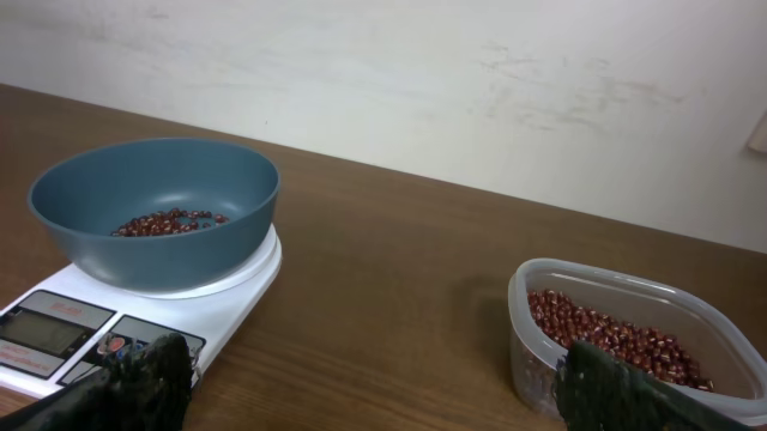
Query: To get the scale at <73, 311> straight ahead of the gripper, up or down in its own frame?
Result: down
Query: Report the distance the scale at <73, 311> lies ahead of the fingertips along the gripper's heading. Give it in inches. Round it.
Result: 6 inches
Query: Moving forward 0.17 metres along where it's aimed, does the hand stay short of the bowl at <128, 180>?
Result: yes
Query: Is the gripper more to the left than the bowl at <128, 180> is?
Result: no
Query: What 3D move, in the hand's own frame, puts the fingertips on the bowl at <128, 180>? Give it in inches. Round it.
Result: 9 inches left, 2 inches down, 10 inches forward
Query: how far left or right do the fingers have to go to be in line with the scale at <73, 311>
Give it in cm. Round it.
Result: 22 centimetres left
